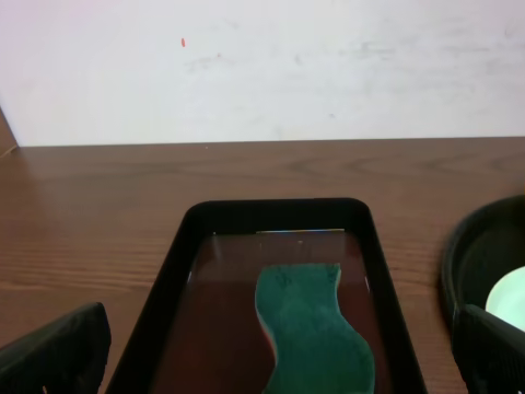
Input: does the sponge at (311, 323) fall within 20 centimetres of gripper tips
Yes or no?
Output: Yes.
